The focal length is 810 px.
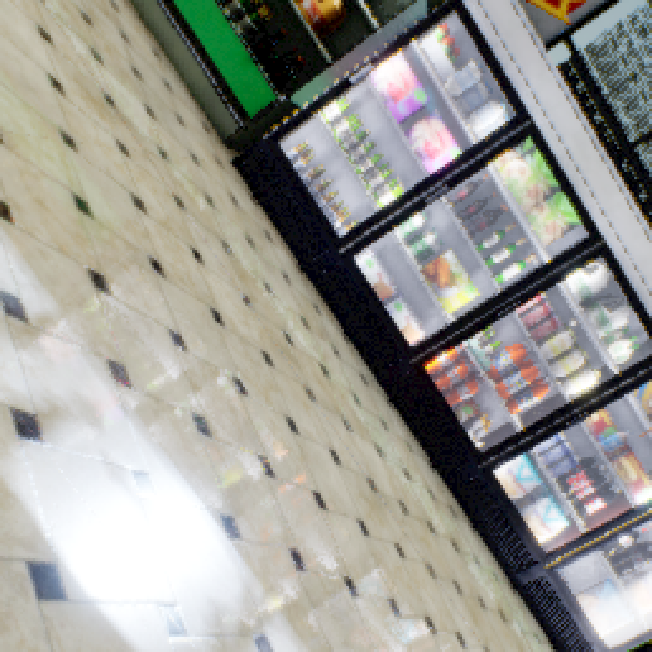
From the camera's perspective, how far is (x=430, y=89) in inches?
264

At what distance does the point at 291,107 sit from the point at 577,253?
2.52 metres

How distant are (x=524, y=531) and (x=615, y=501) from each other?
3.03 ft

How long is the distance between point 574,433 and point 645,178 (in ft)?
7.25

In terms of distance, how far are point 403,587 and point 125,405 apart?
2028mm

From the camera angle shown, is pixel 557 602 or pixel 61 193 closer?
pixel 61 193

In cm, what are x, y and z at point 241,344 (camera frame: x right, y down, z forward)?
(-41, 11, 393)

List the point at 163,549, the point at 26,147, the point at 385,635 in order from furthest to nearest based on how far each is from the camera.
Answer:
the point at 385,635 → the point at 26,147 → the point at 163,549

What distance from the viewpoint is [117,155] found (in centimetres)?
397

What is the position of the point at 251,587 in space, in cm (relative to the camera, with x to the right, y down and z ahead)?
(-24, 85, 253)

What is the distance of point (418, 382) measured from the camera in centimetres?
641

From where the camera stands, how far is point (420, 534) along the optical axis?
4.85 meters

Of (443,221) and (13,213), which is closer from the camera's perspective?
(13,213)

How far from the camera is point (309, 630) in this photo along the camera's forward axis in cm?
272

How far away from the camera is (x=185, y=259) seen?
3955 mm

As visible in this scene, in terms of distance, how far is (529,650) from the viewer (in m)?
5.67

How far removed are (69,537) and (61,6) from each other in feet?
12.0

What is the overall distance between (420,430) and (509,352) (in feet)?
3.20

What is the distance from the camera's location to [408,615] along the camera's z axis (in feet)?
12.3

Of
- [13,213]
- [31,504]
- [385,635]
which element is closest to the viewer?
[31,504]

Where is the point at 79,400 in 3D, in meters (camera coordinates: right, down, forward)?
(-0.71, 0.22, 2.31)

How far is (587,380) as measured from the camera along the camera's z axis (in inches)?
250

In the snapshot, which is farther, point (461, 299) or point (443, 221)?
point (443, 221)
